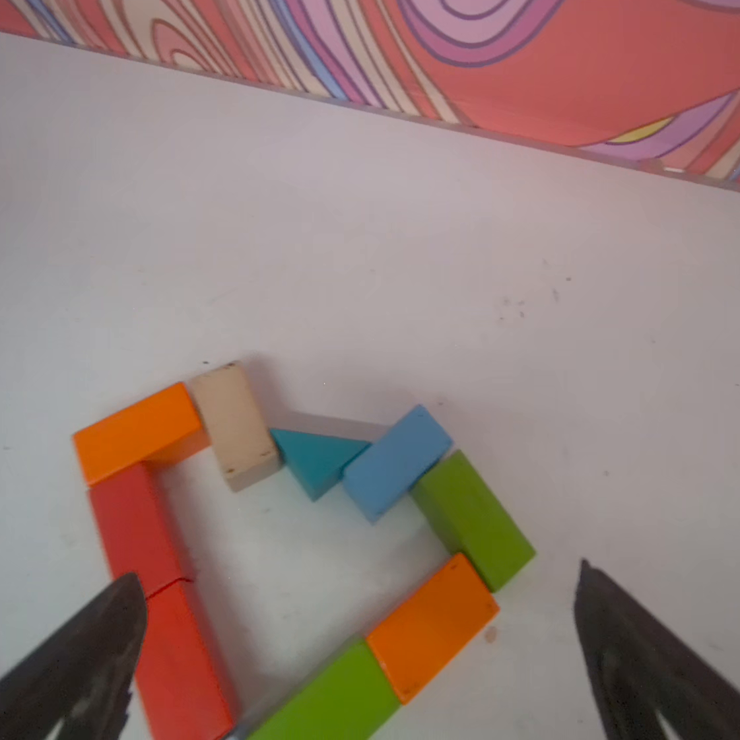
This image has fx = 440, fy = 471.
Question: Distance from the end of the fingers to the teal wedge, please.
Answer: 141 millimeters

Question: For the next grasp on the light blue brick, shift left or shift right?
Answer: Right

Question: Distance from the jaw tips to the light blue brick along the approach axis?
Answer: 124 millimeters

